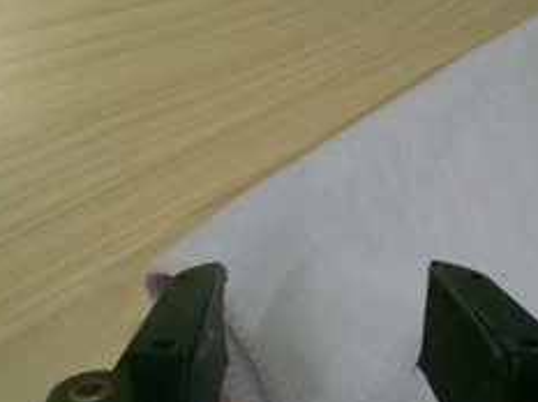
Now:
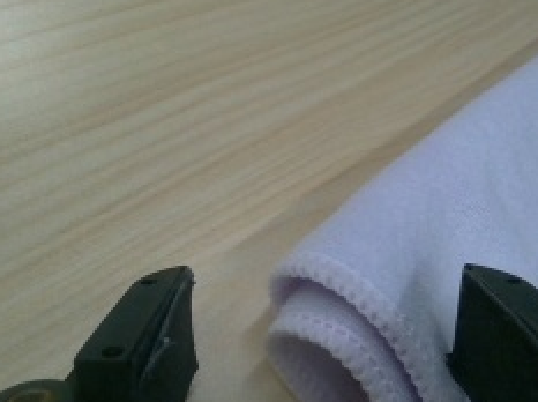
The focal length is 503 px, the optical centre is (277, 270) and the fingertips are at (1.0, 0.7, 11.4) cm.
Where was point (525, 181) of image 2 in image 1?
[386, 192]
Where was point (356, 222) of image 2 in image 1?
[214, 227]
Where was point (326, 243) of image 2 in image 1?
[186, 245]
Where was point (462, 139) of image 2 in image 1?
[328, 157]
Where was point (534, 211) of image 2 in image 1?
[393, 218]
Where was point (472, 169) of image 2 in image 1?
[333, 182]
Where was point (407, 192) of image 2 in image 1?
[266, 201]
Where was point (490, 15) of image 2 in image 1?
[385, 51]
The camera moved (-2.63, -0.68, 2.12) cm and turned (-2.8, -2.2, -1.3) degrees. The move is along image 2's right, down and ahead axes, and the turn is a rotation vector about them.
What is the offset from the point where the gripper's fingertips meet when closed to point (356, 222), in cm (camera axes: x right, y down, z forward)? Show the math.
Match in image 1: (214, 227)
Lens distortion: small
With the camera's turn undone = (214, 227) rotated by (2.8, 2.2, 1.3) degrees = (235, 201)
Disparity in x = 235 - 356 = -121 px
Pixels from centre = 235 - 277 = -42 px
Depth = (focal length * move right - pixels from centre * move ahead) / disparity = (503 * (-2.63) - (-42) * 2.12) / (-121) = (-1322.89 - (-89.04)) / (-121) = -1233.85 / (-121) = 10.2 cm
Right of the camera = (x - centre x) * depth / focal length = (356 - 277) * 10.2 / 503 = 1.6 cm
Down from the camera = (y - centre y) * depth / focal length = (222 - 270) * 10.2 / 503 = -1.0 cm
Offset = (right, down, depth) - fingertips = (1.6, -1.0, 10.2) - (1.0, 0.7, 11.4) = (0.6, -1.7, -1.2) cm
Would closing now pinch that exact spot? no
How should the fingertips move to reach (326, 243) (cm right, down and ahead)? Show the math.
Match in image 1: (186, 245)
Lens distortion: small
With the camera's turn undone = (186, 245) rotated by (2.8, 2.2, 1.3) degrees = (206, 219)
Disparity in x = 206 - 326 = -120 px
Pixels from centre = 206 - 277 = -71 px
Depth = (focal length * move right - pixels from centre * move ahead) / disparity = (503 * (-2.63) - (-71) * 2.12) / (-120) = (-1322.89 - (-150.52)) / (-120) = -1172.37 / (-120) = 9.8 cm
Right of the camera = (x - centre x) * depth / focal length = (326 - 277) * 9.8 / 503 = 1.0 cm
Down from the camera = (y - centre y) * depth / focal length = (243 - 270) * 9.8 / 503 = -0.5 cm
Offset = (right, down, depth) - fingertips = (1.0, -0.5, 9.8) - (1.0, 0.7, 11.4) = (0.0, -1.2, -1.6) cm
Would closing now pinch that exact spot? maybe
